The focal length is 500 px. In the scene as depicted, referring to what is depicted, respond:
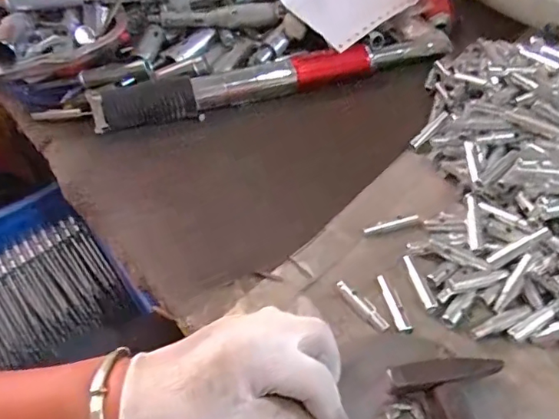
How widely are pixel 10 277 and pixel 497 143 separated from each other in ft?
2.006

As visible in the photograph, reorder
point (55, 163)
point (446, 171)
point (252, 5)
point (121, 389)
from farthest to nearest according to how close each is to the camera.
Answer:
point (252, 5) → point (55, 163) → point (446, 171) → point (121, 389)

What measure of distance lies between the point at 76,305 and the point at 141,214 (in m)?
0.183

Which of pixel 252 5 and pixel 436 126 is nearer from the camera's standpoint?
pixel 436 126

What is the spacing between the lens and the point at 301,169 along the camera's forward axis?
0.655 metres

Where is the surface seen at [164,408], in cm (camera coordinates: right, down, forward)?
(-6.5, 11.3, 28.5)

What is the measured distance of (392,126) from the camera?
0.640 metres

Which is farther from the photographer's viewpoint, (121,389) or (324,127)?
(324,127)

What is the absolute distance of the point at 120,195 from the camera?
0.585 meters

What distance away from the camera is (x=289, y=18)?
1.845ft

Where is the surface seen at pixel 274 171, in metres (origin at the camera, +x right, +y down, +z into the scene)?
(-0.006, -0.049, 0.647)

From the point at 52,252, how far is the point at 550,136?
61.1 cm

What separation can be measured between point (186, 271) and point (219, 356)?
411 mm

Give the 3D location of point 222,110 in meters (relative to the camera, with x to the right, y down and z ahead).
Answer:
(-0.064, -0.110, 0.561)

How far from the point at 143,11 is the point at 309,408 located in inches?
18.04

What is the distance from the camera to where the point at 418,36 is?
59.2cm

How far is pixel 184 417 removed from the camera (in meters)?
0.284

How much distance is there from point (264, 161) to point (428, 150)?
215mm

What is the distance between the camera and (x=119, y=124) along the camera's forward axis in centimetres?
52.9

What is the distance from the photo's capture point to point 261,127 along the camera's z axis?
1.942 ft

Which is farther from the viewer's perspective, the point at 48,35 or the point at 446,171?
the point at 48,35

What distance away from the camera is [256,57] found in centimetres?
56.1

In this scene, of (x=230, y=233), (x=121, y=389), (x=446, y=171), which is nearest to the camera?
(x=121, y=389)
